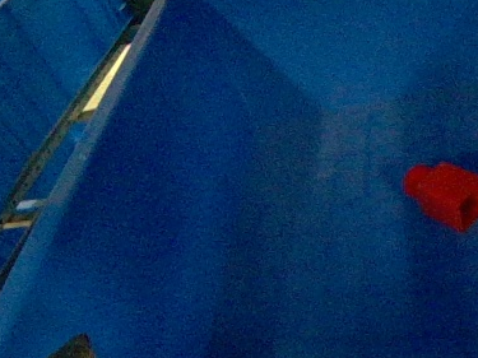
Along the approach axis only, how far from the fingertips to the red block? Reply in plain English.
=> Ignoring sideways offset, the red block is ahead of the fingertips along the gripper's axis by 25.4 centimetres.
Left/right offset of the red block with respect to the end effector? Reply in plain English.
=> The left/right gap between the gripper fingers and the red block measures 12.2 centimetres right.
